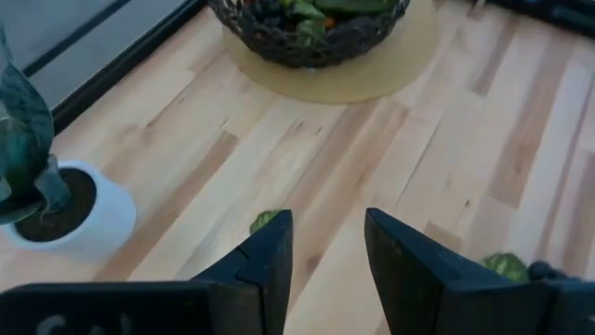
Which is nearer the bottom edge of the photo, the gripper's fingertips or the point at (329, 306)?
The point at (329, 306).
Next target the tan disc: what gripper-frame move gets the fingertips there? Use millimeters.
Right 94 mm / up 31 mm / forward 392 mm.
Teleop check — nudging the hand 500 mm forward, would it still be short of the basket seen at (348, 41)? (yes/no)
No.
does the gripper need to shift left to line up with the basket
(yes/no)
No.
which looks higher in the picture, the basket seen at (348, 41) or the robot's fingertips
The basket seen at (348, 41).
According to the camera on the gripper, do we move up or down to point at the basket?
Up.
